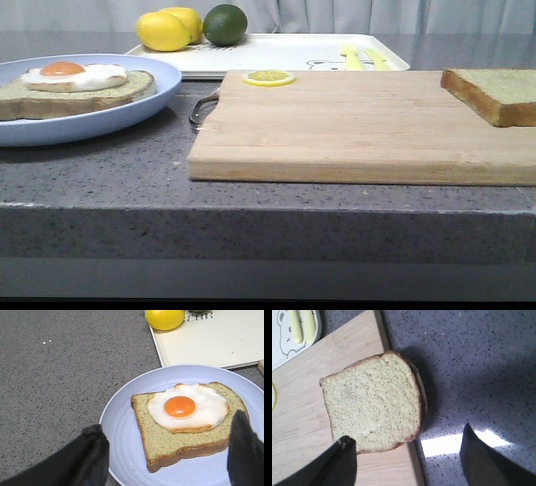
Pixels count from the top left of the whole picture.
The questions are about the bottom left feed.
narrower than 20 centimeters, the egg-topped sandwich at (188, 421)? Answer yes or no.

yes

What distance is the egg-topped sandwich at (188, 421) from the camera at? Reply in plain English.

It's roughly 34.5 centimeters from the lens.

